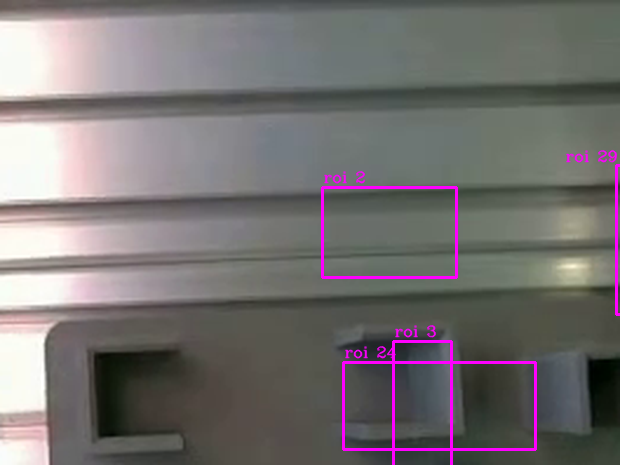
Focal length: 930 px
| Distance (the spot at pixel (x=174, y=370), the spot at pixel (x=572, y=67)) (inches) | 7.6 |
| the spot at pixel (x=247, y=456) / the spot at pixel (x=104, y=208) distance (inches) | 4.3 |
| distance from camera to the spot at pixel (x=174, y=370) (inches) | 13.3 |
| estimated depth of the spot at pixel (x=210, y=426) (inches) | 13.3 |
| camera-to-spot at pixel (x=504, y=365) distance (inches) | 14.3 |
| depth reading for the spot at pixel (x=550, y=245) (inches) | 15.0 |
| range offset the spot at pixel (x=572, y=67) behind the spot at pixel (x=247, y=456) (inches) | 2.2 |
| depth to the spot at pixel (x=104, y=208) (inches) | 13.8 |
